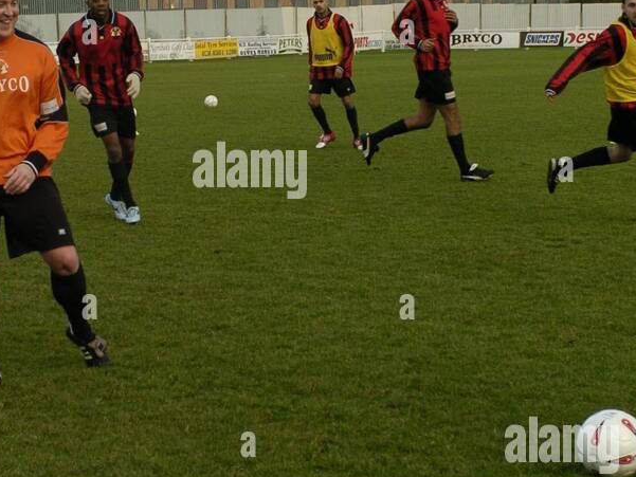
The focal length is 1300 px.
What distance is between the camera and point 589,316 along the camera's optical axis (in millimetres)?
7902

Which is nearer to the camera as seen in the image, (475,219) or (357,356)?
(357,356)

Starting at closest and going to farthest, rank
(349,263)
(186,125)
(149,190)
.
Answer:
(349,263)
(149,190)
(186,125)

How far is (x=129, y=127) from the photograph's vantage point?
12.2 metres

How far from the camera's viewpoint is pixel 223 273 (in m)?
9.50

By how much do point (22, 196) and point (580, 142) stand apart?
39.5 ft

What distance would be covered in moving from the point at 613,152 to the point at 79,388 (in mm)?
6685

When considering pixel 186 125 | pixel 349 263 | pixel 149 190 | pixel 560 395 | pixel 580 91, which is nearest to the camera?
pixel 560 395

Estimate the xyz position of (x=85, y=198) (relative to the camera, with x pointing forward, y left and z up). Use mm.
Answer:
(13734, 2489, 429)

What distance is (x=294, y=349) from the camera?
7.33m

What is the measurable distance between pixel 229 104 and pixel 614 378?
19687 mm

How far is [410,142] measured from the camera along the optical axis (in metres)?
17.9

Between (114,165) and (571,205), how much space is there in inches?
169

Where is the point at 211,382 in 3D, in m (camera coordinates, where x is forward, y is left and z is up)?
(6.68, 0.55, -0.74)

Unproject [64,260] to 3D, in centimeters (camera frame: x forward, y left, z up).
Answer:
(682, 135, -12)

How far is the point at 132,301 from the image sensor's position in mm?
8649

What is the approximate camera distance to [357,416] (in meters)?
6.09

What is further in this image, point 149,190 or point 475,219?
point 149,190

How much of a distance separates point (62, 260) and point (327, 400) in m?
1.63

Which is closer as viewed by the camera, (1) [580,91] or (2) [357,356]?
(2) [357,356]

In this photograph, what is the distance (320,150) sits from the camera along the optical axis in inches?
680

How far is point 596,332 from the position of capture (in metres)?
7.53

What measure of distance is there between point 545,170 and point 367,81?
1702cm
